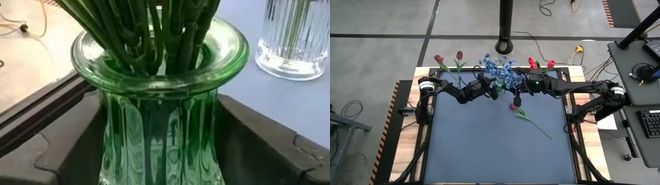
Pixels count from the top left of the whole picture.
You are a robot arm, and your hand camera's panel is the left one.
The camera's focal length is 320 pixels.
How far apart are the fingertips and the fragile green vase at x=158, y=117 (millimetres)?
Around 25 mm to the fragile green vase at x=158, y=117.

